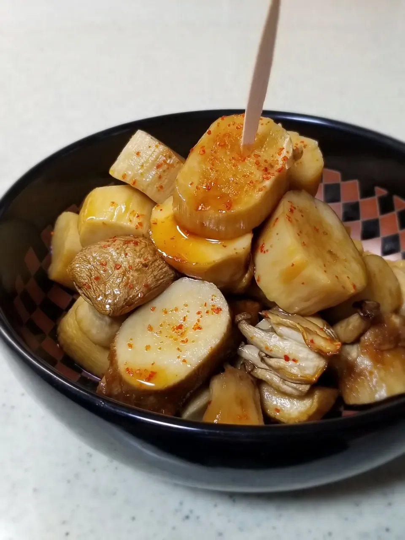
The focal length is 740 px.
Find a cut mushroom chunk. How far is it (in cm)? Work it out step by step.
Location: (169, 346)
Edges: (121, 400), (219, 290)
Size in the image = √((219 - 121)² + (400 - 290)²) = 147 px
Real size ≈ 3.9 cm
Distance from the camera = focal length × real size / size in the image = 740 × 3.9 / 147 = 19.6 cm
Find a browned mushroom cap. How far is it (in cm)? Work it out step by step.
Location: (120, 274)
Edges: (71, 277), (174, 270)
Size in the image = √((174 - 71)² + (277 - 270)²) = 103 px
Real size ≈ 2.8 cm
Distance from the camera = focal length × real size / size in the image = 740 × 2.8 / 103 = 20.1 cm
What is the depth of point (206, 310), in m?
0.198
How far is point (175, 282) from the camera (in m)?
0.207
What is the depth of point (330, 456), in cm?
16.6
